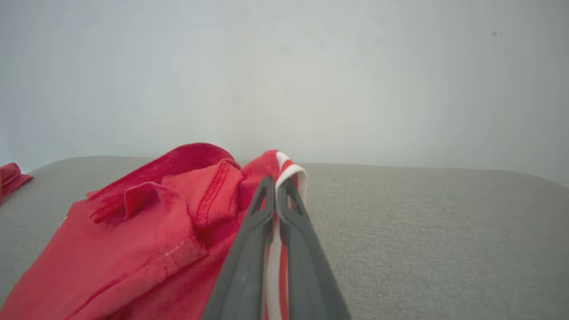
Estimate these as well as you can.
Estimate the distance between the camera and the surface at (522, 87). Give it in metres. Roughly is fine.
0.39 m
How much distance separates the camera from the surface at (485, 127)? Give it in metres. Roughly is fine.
0.44 m
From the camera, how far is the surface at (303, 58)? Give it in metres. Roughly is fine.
0.45 m
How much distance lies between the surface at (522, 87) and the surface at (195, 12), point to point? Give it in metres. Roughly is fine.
0.67 m
